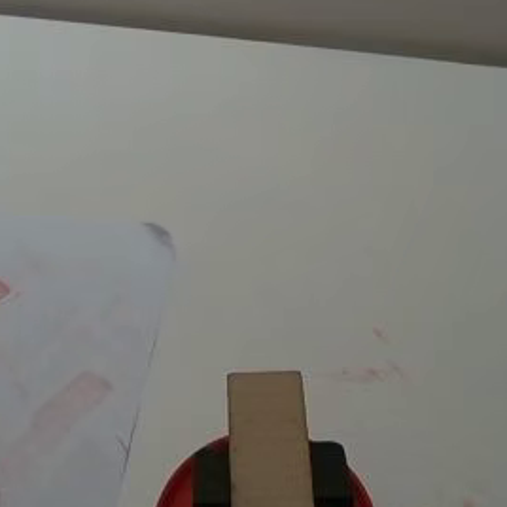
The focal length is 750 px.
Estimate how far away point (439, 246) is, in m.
0.284
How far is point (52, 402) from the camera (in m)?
0.240
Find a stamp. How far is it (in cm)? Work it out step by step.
Position in the image: (269, 481)
Edge pixels: (231, 490), (312, 486)
Size in pixels = sqrt((312 - 231)^2 + (490 - 486)^2) = 81 px
True size: about 1.7 cm
Depth = focal length * true size / size in pixels = 750 * 1.7 / 81 = 15.7 cm
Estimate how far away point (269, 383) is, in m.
0.168
